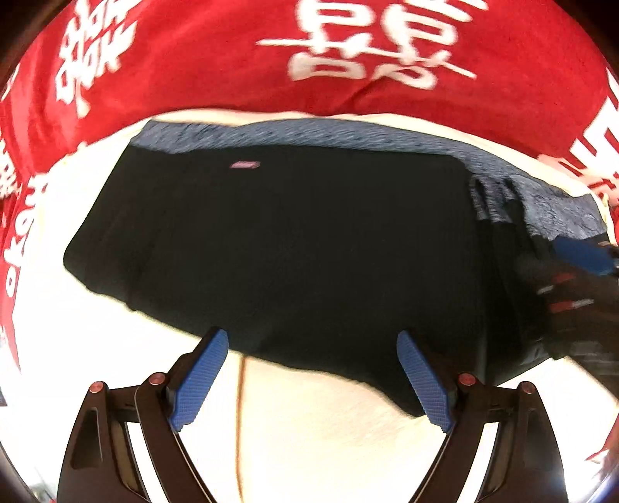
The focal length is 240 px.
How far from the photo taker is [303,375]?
15.4 centimetres

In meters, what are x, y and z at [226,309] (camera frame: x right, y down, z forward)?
(-0.056, 0.032, 0.150)

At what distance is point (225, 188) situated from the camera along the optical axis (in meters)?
0.178

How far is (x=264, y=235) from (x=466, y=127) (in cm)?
25.2

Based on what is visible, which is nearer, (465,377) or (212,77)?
(465,377)

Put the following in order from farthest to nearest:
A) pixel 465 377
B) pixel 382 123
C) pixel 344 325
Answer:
pixel 382 123 > pixel 344 325 > pixel 465 377

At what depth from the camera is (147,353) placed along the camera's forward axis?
0.160m

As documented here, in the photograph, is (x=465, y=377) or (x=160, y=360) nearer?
(x=465, y=377)

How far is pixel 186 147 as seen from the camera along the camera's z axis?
193 mm

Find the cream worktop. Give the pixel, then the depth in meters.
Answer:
(310, 426), 0.144 meters

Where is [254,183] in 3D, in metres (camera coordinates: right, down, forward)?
(-0.045, -0.062, 0.178)

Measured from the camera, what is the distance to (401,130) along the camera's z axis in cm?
17.3

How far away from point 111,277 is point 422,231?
0.255 m

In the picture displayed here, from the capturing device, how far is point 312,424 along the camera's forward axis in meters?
0.144

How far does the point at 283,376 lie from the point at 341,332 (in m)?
0.055

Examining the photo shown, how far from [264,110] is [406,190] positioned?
0.184 metres

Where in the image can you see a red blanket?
[194,58]

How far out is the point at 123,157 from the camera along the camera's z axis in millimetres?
184

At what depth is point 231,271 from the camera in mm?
157
